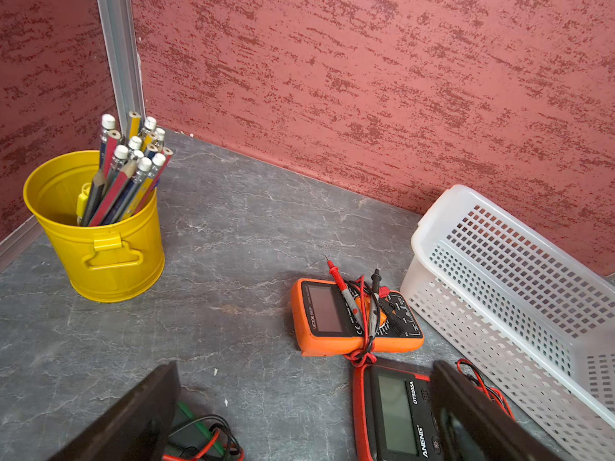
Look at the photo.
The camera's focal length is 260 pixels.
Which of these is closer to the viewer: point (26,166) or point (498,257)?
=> Point (26,166)
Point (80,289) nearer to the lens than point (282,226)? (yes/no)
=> Yes
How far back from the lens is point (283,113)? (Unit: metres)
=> 0.483 m
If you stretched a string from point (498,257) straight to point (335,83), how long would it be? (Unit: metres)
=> 0.403 m
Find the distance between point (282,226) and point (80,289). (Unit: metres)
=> 0.258 m
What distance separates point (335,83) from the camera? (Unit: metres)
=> 0.441 m
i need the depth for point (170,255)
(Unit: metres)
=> 0.327 m
